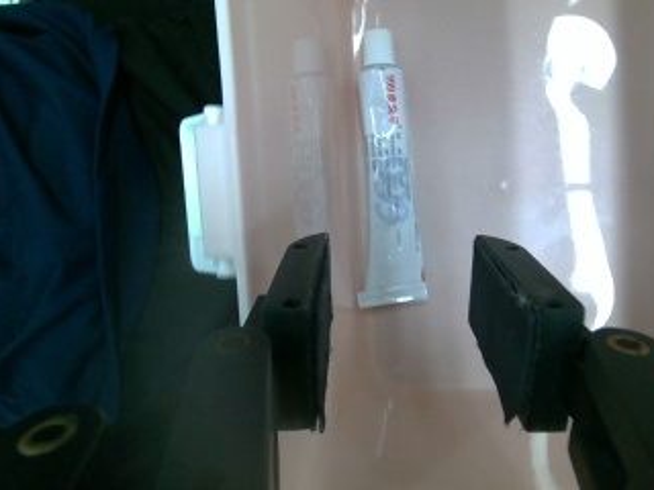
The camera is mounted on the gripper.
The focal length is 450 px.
Compute the depth of the white latch at (x=209, y=192) in camera coordinates. (in metres) Answer in a sentence. Answer: The z-distance from the camera to the white latch at (x=209, y=192) is 0.11 meters.
Can you tell me whether the white tube at (x=391, y=174) or point (x=80, y=135) is closer to the camera? Answer in a sentence. Answer: Measured from the camera, the closer of the white tube at (x=391, y=174) and point (x=80, y=135) is the white tube at (x=391, y=174).
From the camera, how far is point (x=497, y=45)? (in metres) Answer in a sentence. Answer: The distance between the lens and point (x=497, y=45) is 0.20 meters.
Find the distance between point (x=565, y=303) and the camera. (in metres) Answer in a sentence. Answer: From the look of it, point (x=565, y=303) is 0.07 meters from the camera.
